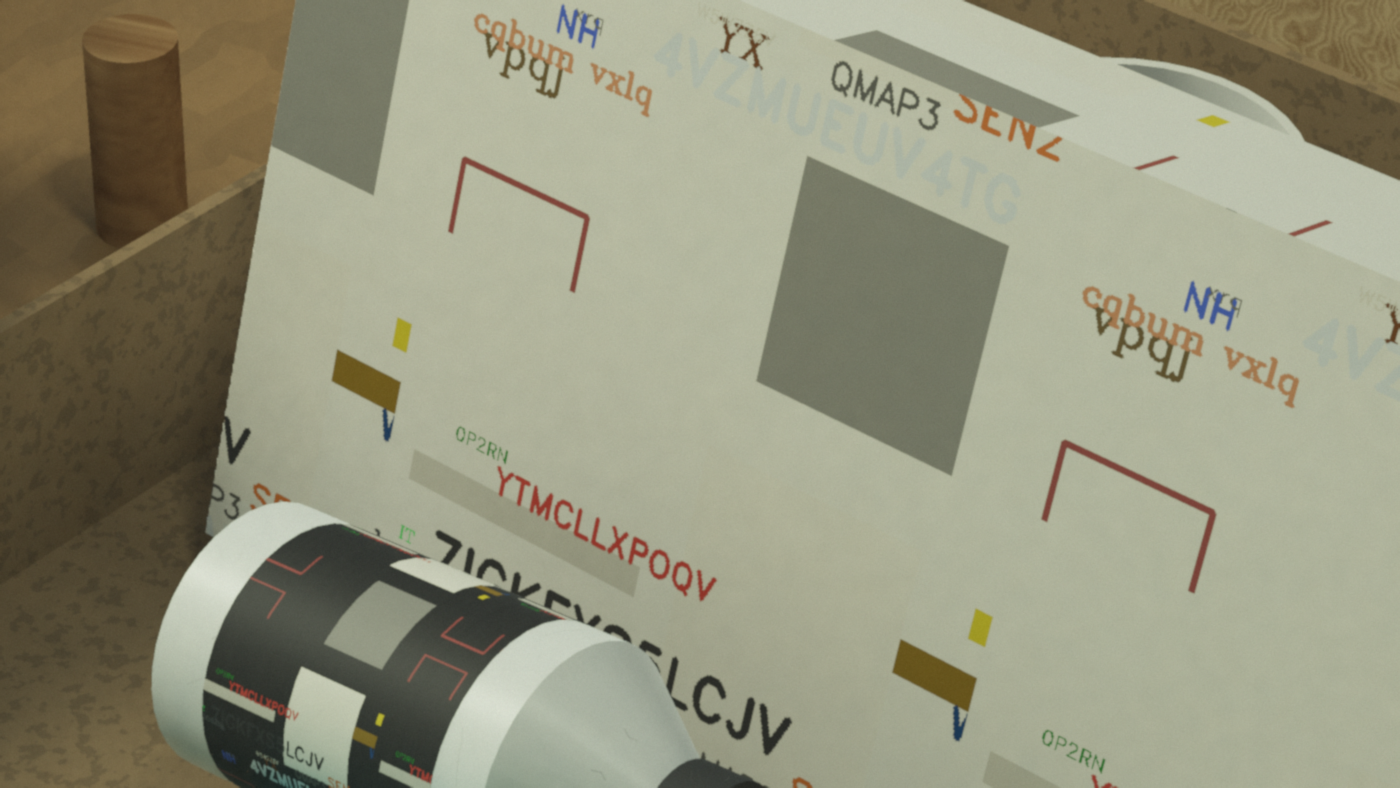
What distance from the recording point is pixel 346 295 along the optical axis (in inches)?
36.92

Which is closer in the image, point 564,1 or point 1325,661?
point 1325,661

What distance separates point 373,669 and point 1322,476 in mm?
196

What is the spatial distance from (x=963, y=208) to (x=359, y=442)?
185mm

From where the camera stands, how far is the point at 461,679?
2.652 feet

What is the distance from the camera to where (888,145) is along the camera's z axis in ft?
2.746

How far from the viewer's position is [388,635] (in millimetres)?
821

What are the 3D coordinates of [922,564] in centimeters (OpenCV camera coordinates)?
(4.7, 3.6, 85.4)

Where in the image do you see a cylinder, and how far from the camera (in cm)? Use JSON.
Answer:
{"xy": [134, 125], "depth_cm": 108.9}

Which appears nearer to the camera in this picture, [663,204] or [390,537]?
[663,204]

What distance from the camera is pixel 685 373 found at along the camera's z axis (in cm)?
88.2

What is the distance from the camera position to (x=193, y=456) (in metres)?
1.030

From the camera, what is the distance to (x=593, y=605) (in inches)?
35.89

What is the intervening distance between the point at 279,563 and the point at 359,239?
0.115 m

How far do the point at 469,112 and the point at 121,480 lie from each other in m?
0.166

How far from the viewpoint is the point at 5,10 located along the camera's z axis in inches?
47.92

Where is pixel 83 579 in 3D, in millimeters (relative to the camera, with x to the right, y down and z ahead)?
(-153, 46, 990)

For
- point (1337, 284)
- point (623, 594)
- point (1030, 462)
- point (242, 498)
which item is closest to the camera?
point (1337, 284)
